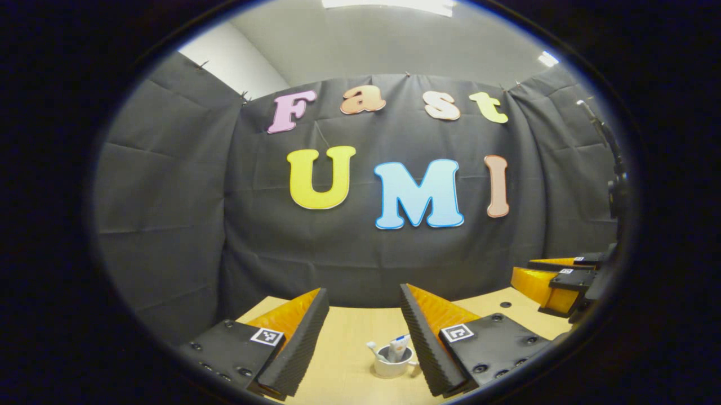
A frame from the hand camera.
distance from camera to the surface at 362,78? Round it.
Approx. 0.85 meters.
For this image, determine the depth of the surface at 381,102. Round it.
Approx. 0.80 meters.
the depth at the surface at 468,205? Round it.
Approx. 0.73 meters.
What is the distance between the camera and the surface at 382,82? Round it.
Approx. 0.81 meters.
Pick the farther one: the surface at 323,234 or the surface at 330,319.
The surface at 323,234.
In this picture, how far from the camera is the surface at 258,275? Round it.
Approx. 0.81 meters.
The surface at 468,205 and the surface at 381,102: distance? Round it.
Approx. 0.74 meters.
